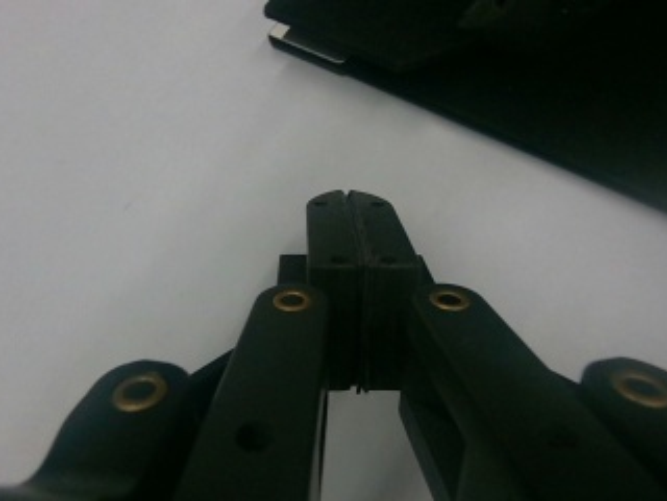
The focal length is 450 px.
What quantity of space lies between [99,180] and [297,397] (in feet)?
0.383

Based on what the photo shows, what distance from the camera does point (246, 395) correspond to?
0.055 meters

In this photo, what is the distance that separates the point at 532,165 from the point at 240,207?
8.1cm

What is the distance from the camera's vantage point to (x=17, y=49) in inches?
6.67

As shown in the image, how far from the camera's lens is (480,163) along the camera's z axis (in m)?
0.125

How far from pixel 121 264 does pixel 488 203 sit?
103 mm

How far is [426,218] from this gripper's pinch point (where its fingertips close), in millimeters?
27

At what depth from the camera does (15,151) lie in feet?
0.489

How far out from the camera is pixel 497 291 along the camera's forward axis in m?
0.111

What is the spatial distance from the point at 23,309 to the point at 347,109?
0.111m

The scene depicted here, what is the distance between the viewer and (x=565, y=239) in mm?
114

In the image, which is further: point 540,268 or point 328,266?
point 540,268

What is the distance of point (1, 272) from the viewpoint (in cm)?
13.1

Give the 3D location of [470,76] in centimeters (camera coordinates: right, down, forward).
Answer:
(3.9, -5.0, 13.1)

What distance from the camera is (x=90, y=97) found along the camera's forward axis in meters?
0.154

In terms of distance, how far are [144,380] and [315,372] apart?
0.90 inches

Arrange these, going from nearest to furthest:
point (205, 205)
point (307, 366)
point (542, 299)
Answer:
point (307, 366) < point (542, 299) < point (205, 205)

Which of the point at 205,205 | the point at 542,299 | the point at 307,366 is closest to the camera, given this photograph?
the point at 307,366

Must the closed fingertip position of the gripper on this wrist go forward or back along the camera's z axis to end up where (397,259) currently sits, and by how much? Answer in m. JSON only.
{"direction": "back", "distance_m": 0.030}

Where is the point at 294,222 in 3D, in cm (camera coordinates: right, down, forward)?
(-1.1, -0.8, 12.5)

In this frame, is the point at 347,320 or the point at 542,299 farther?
the point at 542,299

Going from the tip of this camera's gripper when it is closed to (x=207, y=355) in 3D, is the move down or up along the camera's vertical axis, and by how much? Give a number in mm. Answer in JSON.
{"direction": "down", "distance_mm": 31}

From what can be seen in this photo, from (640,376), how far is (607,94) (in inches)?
3.65

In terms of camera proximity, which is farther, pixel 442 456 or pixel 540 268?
pixel 540 268

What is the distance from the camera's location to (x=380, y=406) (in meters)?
0.103

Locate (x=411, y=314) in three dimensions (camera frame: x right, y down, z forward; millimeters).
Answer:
(12, 10, 73)

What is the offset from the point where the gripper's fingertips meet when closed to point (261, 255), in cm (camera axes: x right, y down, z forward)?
(-2.0, 0.6, 1.5)
